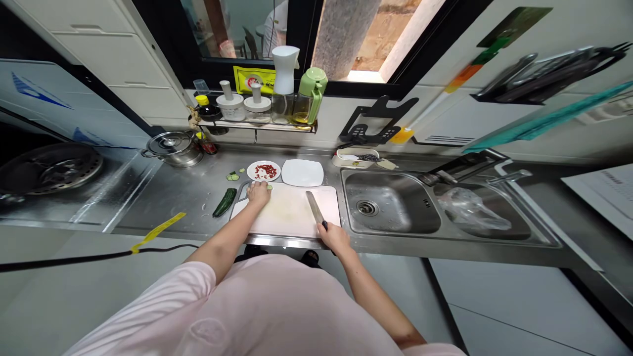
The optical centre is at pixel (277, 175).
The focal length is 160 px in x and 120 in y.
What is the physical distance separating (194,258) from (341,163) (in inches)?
26.37

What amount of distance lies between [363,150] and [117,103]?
0.951 m

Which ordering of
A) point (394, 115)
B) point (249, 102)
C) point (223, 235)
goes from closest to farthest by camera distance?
point (223, 235) < point (249, 102) < point (394, 115)

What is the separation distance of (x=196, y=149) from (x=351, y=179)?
75.4cm

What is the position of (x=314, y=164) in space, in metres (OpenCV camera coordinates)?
(0.162, -0.063, 0.696)

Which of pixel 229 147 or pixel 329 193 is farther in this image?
pixel 229 147

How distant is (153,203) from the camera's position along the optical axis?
0.619 meters

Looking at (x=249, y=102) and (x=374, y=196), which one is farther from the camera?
(x=374, y=196)

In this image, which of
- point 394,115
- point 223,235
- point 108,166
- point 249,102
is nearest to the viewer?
point 223,235

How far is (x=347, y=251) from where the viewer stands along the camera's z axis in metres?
0.401

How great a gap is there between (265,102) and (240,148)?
39.4 cm

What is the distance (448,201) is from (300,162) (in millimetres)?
732

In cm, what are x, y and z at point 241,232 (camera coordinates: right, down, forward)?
(-9.2, 19.4, 39.7)

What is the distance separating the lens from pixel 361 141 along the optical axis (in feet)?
1.920

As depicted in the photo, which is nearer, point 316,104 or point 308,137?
point 316,104

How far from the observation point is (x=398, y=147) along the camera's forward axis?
2.315 feet

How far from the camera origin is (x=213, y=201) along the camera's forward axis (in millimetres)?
618

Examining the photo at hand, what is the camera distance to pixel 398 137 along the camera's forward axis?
59.8 centimetres

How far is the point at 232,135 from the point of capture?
70.4 centimetres

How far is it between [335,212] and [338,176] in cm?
22.6

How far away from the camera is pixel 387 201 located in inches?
32.96

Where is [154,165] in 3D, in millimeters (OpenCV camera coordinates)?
(-575, -56, 730)

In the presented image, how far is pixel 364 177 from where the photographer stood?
0.793 metres
